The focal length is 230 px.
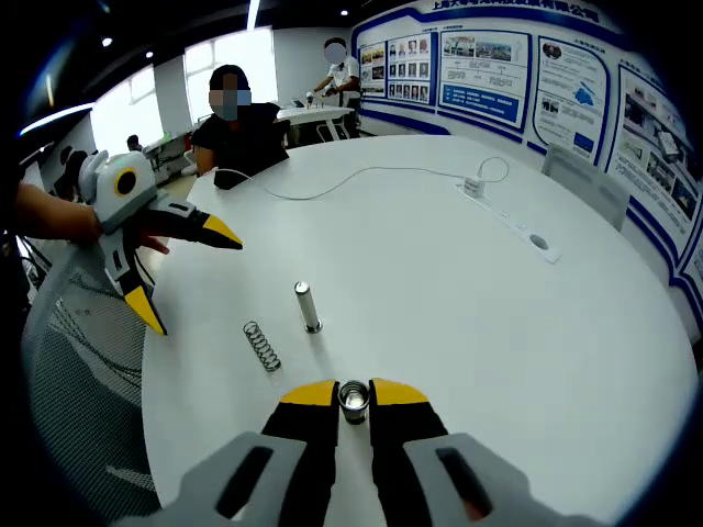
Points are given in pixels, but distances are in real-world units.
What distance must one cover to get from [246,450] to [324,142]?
8.264 ft

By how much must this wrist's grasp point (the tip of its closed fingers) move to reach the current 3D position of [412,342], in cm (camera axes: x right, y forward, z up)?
(4.7, 7.4, -0.2)

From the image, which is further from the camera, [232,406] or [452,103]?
[452,103]

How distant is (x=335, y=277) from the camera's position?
0.26 m

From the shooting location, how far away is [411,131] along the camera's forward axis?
9.379ft

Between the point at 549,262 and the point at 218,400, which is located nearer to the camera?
the point at 218,400

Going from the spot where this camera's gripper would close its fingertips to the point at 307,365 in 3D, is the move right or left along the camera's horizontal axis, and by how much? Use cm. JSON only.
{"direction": "left", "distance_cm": 4.6}

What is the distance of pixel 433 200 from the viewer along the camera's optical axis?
39.0cm

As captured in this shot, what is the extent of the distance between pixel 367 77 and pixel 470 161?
4.02 metres

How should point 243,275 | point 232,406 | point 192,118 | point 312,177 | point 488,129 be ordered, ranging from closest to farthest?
point 232,406 → point 243,275 → point 312,177 → point 488,129 → point 192,118

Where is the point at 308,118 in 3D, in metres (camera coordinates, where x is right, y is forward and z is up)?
(-0.428, 1.726, 1.388)

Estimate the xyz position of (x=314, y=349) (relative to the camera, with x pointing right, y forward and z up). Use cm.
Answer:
(-3.6, 19.6, -6.9)

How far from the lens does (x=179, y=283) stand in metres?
0.25

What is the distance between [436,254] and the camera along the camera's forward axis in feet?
0.93

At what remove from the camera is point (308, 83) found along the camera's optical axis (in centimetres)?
322.5

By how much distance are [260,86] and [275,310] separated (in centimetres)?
464.3

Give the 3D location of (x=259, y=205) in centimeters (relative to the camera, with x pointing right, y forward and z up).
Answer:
(-17.8, 39.2, 12.3)

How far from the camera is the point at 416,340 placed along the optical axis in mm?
200

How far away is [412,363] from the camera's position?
0.604ft

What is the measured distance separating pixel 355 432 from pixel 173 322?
0.775ft

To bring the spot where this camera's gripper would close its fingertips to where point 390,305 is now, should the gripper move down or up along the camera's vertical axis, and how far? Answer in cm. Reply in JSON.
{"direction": "up", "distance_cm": 2.8}

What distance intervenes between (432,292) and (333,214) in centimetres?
19.9

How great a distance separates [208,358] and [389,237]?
26.4 centimetres

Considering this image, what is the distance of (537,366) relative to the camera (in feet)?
0.54

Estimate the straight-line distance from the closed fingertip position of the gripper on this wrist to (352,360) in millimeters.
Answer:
65

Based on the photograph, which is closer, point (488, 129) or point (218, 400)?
point (218, 400)

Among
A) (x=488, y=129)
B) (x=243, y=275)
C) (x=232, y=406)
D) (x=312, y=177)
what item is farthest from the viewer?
(x=488, y=129)
